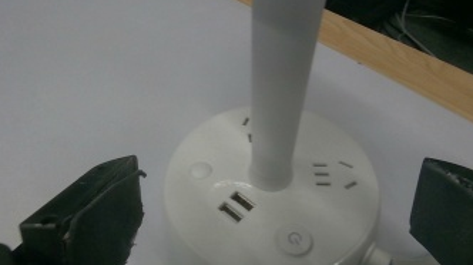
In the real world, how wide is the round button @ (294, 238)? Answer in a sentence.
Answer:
The width across the round button @ (294, 238) works out to 1.6 cm.
